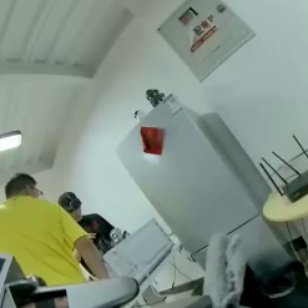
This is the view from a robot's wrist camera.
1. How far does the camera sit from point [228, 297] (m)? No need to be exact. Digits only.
0.08
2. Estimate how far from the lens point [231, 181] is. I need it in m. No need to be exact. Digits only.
0.95
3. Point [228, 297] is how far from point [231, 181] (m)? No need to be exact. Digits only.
0.95
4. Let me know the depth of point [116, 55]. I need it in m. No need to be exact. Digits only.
2.02
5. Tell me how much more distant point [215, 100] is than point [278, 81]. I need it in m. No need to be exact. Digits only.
0.27
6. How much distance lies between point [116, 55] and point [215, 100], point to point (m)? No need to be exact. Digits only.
1.27
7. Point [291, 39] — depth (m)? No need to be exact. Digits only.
0.94
